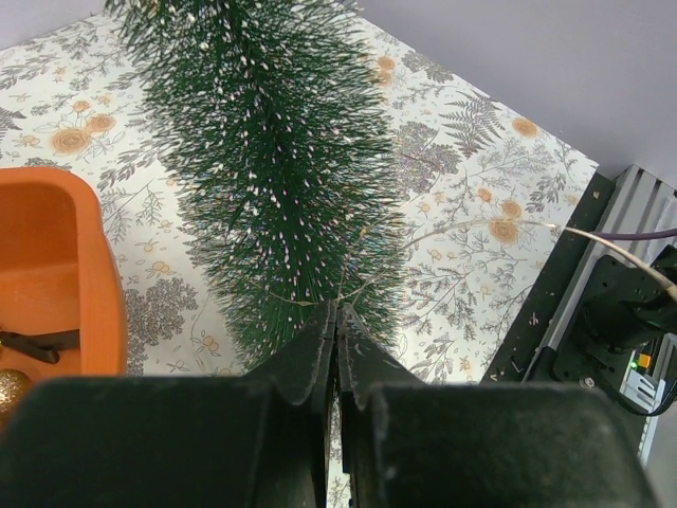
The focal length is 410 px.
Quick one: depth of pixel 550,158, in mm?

approx. 609 mm

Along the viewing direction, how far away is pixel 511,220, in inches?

approx. 21.0 in

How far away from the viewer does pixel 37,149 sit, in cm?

approx. 45.8 cm

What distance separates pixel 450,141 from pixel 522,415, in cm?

approx. 60.1 cm

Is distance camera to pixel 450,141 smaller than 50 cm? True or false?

false

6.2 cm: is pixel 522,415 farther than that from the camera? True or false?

false

